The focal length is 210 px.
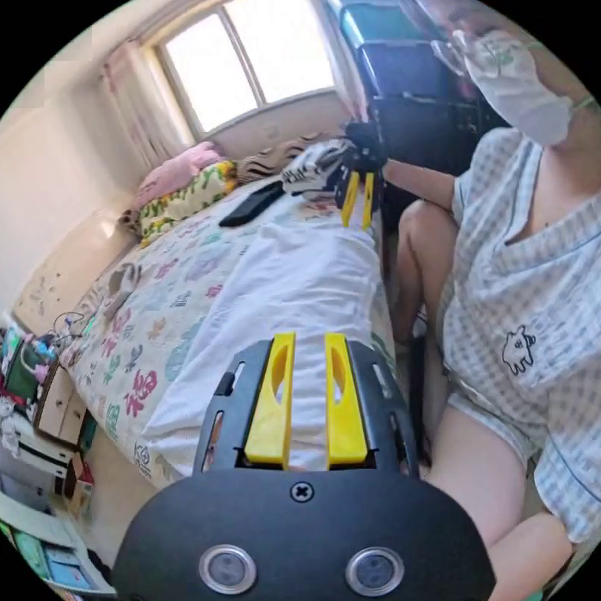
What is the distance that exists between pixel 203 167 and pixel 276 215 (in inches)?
47.73

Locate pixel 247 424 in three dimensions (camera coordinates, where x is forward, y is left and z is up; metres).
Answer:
(0.065, 0.020, -0.044)

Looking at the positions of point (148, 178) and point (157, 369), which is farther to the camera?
point (148, 178)

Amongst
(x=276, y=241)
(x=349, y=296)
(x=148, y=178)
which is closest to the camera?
(x=349, y=296)

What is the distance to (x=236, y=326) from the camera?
1.133ft

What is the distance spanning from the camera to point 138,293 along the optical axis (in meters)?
0.609

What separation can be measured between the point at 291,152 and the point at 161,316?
1341 mm

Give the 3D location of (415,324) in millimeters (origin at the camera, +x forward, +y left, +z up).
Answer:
(668, -408, -75)

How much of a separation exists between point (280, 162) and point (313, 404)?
1.540 metres

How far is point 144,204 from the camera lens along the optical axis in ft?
4.570

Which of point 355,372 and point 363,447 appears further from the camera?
point 355,372

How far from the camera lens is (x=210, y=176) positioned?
48.97 inches

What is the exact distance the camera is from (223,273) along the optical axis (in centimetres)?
48.4

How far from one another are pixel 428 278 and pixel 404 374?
310 mm

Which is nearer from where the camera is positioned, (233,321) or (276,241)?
(233,321)

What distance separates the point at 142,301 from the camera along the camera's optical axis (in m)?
0.549

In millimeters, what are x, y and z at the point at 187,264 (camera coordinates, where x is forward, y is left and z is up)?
(603, 354, 122)

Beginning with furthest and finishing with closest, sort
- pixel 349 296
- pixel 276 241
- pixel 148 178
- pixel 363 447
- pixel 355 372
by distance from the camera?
pixel 148 178
pixel 276 241
pixel 349 296
pixel 355 372
pixel 363 447

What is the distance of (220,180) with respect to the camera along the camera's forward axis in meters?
1.264

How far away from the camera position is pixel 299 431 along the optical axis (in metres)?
0.185

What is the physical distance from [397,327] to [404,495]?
0.643 m

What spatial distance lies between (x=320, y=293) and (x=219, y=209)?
0.897 m

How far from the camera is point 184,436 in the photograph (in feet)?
0.681
